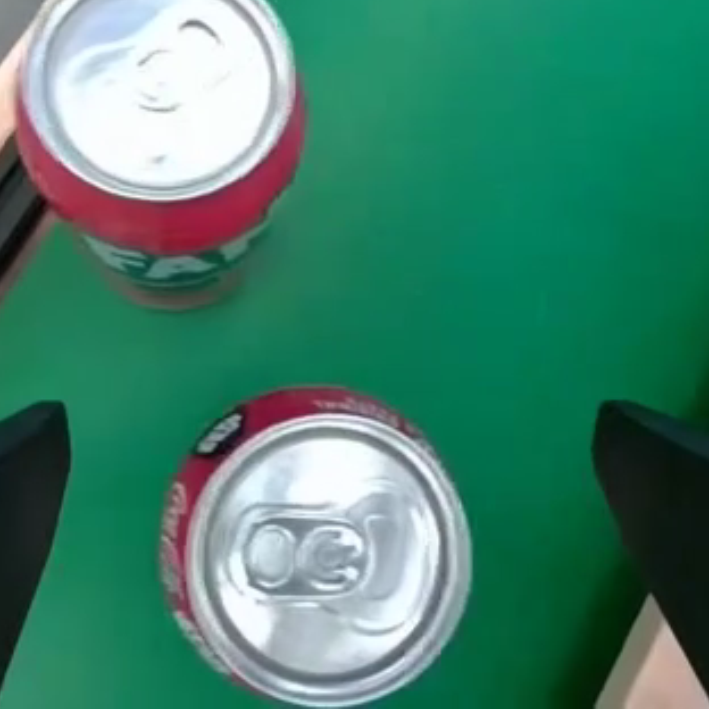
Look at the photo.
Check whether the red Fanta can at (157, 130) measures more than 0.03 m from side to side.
yes
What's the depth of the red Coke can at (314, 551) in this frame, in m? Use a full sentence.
The camera sees the red Coke can at (314, 551) at a depth of 0.134 m.
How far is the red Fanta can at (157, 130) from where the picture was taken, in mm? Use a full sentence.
The camera sees the red Fanta can at (157, 130) at a depth of 145 mm.
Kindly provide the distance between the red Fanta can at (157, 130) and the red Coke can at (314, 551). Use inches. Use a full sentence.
The vector from the red Fanta can at (157, 130) to the red Coke can at (314, 551) has a length of 3.4 in.
